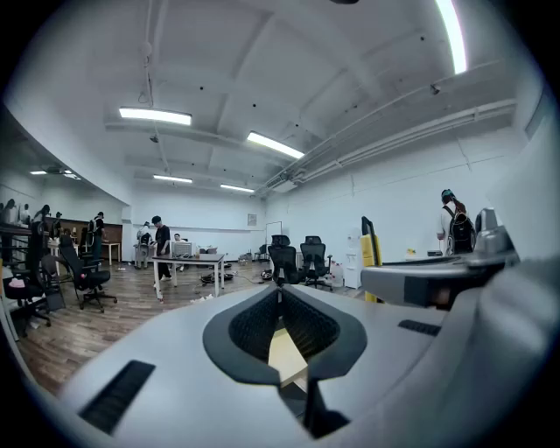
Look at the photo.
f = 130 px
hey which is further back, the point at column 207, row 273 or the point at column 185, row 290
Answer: The point at column 207, row 273.
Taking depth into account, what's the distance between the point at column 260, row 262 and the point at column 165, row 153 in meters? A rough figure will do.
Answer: About 5.5m.
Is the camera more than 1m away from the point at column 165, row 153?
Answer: Yes.
